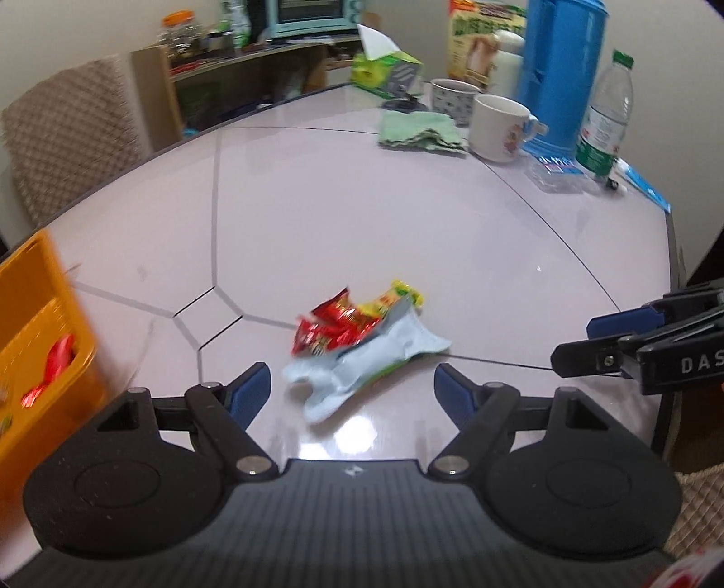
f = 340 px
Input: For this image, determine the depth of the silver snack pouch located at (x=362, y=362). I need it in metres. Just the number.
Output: 0.207
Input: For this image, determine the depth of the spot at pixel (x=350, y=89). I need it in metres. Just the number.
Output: 0.671
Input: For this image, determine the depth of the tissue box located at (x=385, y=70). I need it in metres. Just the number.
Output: 0.576
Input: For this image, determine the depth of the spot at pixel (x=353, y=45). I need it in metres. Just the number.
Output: 1.171
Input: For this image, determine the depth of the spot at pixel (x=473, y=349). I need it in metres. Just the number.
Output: 0.243
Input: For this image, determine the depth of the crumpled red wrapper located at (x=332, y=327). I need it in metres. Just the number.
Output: 0.232
